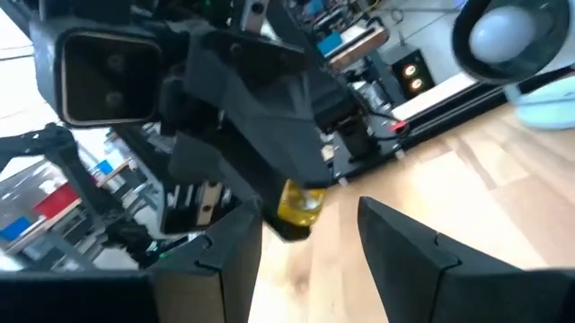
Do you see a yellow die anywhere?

Yep.

